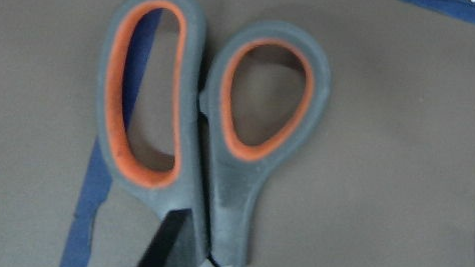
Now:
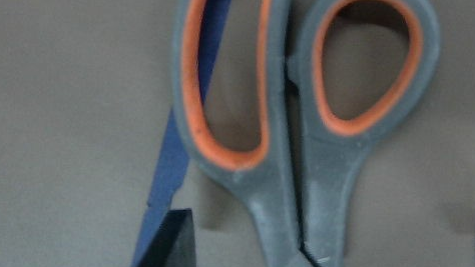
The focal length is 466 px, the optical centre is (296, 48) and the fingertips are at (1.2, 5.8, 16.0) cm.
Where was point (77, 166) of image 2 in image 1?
[10, 181]
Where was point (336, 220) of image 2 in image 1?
[238, 233]
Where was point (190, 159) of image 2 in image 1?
[112, 178]
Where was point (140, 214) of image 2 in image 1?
[68, 224]
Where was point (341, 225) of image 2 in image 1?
[242, 237]
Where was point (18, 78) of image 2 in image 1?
out of view
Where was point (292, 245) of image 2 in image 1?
[200, 254]
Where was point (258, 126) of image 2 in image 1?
[172, 151]
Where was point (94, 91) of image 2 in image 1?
[27, 115]
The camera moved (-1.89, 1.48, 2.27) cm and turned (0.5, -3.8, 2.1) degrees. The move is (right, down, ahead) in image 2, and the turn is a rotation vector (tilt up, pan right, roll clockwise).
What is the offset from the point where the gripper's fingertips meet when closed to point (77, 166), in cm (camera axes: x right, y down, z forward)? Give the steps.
Match in image 1: (10, 181)
Lens distortion: small
Corrected for the turn = (10, 181) rotated by (-0.5, 3.8, -2.1) degrees = (55, 190)
Parallax in y = 190 − 166 = 24 px
Pixels from centre = 190 − 48 = 142 px
Depth = (focal length × move down − pixels from centre × move ahead) / parallax = (466 × 1.48 − 142 × 2.27) / 24 = (689.68 − 322.34) / 24 = 367.34 / 24 = 15.3 cm
Right of the camera = (x − centre x) × depth / focal length = (77 − 296) × 15.3 / 466 = -7.2 cm
Down from the camera = (y − centre y) × depth / focal length = (166 − 48) × 15.3 / 466 = 3.9 cm
Offset = (right, down, depth) − fingertips = (-7.2, 3.9, 15.3) − (1.2, 5.8, 16.0) = (-8.4, -1.9, -0.7) cm
If I closed now, would that point be between the fingertips? no
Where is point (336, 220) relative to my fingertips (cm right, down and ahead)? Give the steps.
Match in image 1: (238, 233)
Lens distortion: small
Corrected for the turn = (238, 233) rotated by (-0.5, 3.8, -2.1) degrees = (276, 238)
Parallax in x = 276 − 336 = -60 px
Pixels from centre = 276 − 296 = -20 px
Depth = (focal length × move right − pixels from centre × move ahead) / parallax = (466 × (-1.89) − (-20) × 2.27) / (-60) = (-880.74 − (-45.4)) / (-60) = -835.34 / (-60) = 13.9 cm
Right of the camera = (x − centre x) × depth / focal length = (336 − 296) × 13.9 / 466 = 1.2 cm
Down from the camera = (y − centre y) × depth / focal length = (220 − 48) × 13.9 / 466 = 5.1 cm
Offset = (right, down, depth) − fingertips = (1.2, 5.1, 13.9) − (1.2, 5.8, 16.0) = (0.0, -0.7, -2.1) cm
If I closed now, would that point be between the fingertips? yes
